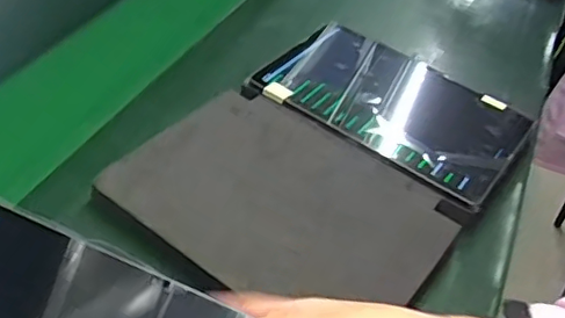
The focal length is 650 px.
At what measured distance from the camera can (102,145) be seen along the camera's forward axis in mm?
600

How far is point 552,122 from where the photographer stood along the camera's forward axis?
48.51 inches

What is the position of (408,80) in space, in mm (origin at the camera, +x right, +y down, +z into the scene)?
(138, -86, 713)

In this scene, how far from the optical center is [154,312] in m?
0.372

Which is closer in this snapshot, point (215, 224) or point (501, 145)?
point (215, 224)

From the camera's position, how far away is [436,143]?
0.637 m

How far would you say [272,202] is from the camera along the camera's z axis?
22.30 inches

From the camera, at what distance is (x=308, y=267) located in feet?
1.698

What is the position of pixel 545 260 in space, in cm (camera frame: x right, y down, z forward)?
(72.5, 27.9, 183.1)

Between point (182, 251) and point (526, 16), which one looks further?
point (526, 16)

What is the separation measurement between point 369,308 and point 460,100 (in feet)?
1.306

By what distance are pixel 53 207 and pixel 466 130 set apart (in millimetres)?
407

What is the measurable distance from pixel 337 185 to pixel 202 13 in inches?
12.58

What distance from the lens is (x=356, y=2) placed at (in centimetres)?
95.0

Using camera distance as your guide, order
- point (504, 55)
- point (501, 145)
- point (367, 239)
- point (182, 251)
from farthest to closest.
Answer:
point (504, 55)
point (501, 145)
point (367, 239)
point (182, 251)

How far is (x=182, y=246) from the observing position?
0.509 metres

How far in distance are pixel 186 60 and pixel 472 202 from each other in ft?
1.129

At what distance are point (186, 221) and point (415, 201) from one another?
0.692ft

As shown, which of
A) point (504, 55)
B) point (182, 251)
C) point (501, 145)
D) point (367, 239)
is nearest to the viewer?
point (182, 251)

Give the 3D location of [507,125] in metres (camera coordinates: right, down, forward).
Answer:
(0.240, -0.036, 0.700)

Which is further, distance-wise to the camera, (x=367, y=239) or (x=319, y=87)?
(x=319, y=87)

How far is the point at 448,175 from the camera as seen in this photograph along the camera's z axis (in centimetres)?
61.4

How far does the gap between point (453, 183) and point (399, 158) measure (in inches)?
2.12
